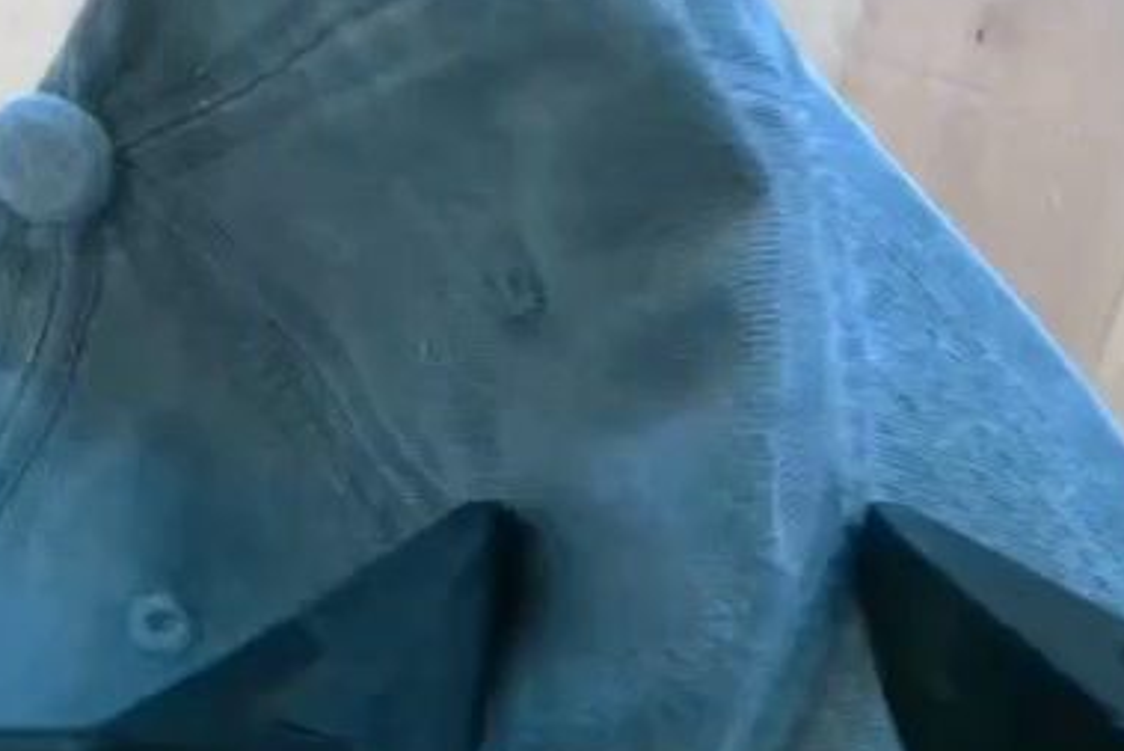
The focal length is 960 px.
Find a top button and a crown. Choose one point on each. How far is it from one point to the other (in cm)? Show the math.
Top button: at (43, 152), depth ≈ 11.2 cm
Crown: at (665, 434), depth ≈ 10.5 cm
Offset across the image ≈ 8.0 cm
Depth offset = 11.2 − 10.5 = 0.7 cm
Straight-line distance = √(offset across the image² + depth offset²) = √(8.0² + 0.7²) = 8.0 cm
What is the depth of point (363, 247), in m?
0.119
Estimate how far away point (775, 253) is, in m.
0.104
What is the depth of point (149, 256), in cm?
12.2
